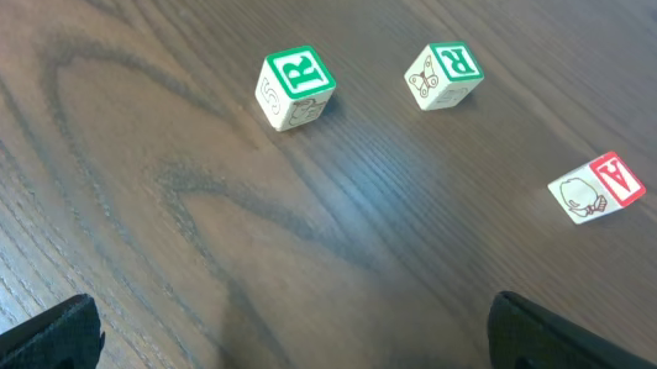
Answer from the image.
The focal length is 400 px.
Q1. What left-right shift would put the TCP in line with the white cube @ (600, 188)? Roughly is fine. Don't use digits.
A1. right: one hundred eighty-one millimetres

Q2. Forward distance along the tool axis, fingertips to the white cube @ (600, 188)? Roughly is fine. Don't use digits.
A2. one hundred thirty-seven millimetres

